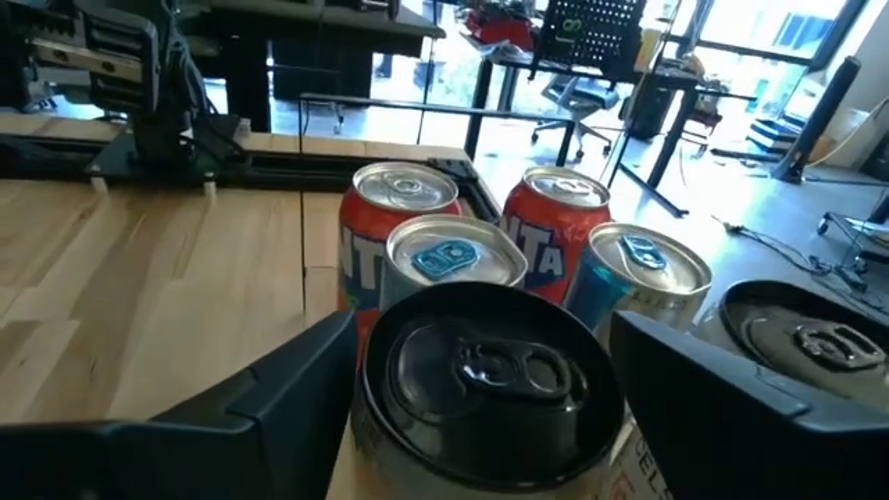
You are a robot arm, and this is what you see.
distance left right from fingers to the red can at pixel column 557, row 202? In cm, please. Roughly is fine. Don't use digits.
Five centimetres to the right

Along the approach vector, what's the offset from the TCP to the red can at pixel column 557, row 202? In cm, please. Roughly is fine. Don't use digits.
Fifteen centimetres

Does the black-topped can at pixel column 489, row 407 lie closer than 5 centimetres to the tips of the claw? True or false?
True

